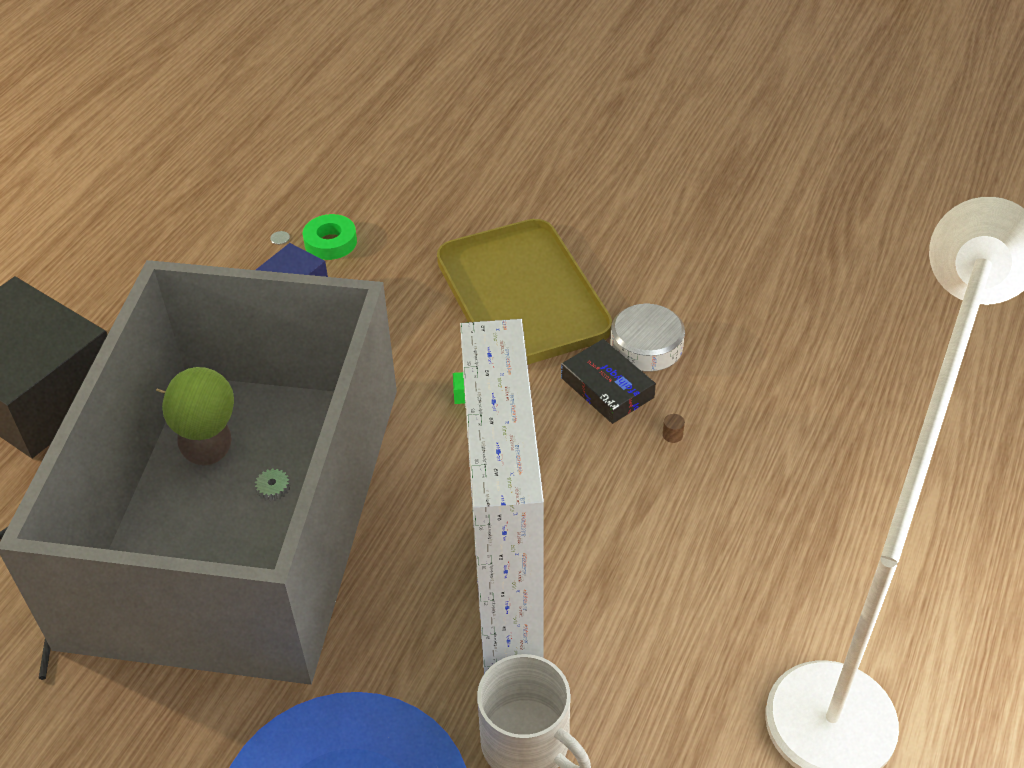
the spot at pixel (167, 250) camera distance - 163 cm.
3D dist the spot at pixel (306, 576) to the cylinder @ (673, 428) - 45 cm.
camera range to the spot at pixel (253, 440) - 140 cm.
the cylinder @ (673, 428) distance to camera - 138 cm.
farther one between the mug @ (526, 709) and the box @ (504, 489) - The mug.
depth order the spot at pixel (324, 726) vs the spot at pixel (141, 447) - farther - The spot at pixel (141, 447).
